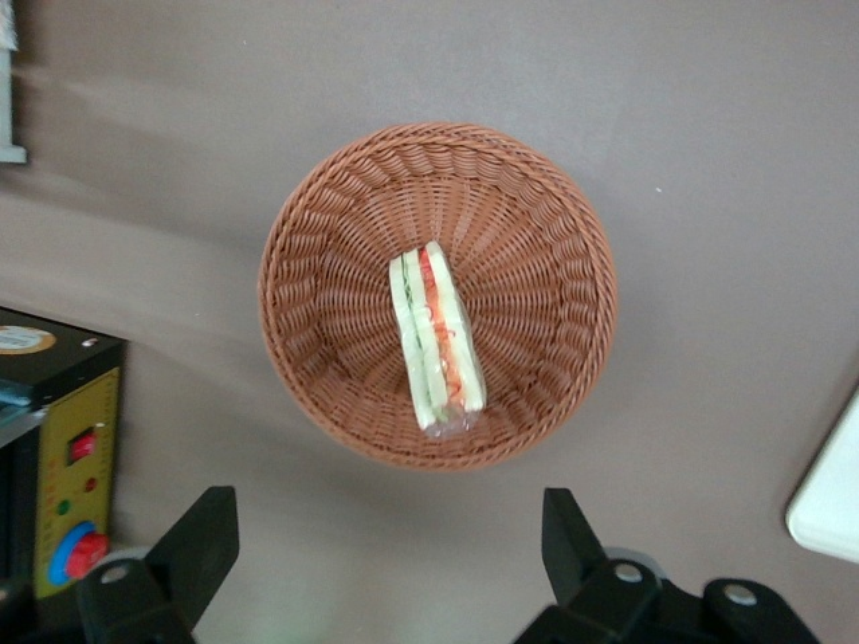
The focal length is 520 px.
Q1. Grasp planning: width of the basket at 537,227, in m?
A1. I'd say 0.291 m.

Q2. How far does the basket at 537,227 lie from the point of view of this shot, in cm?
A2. The camera is 44.6 cm from the basket at 537,227.

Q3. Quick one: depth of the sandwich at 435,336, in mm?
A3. Depth: 394 mm.

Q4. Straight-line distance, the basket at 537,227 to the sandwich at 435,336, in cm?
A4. Best guess: 13.8 cm.

